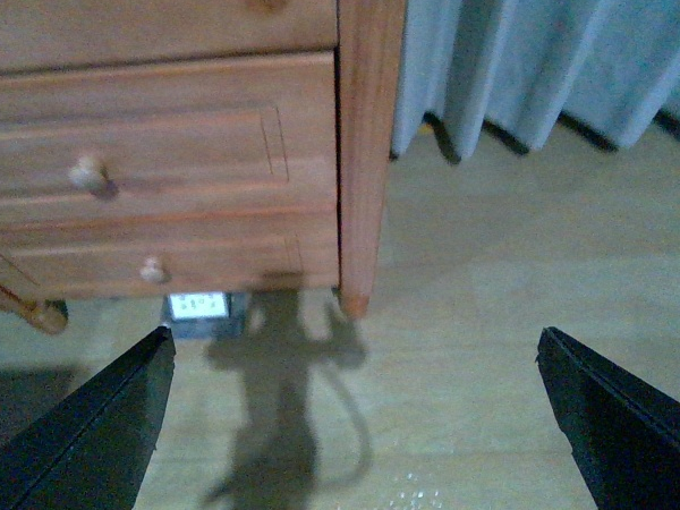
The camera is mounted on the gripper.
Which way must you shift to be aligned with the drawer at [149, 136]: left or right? Left.
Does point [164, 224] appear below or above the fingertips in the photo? Above.
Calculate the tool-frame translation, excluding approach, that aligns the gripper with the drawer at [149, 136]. Left by 12.5 centimeters / down by 2.2 centimeters.
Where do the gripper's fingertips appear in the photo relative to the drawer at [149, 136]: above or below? Below.
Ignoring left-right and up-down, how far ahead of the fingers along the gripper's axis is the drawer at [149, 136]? 23.0 centimeters.
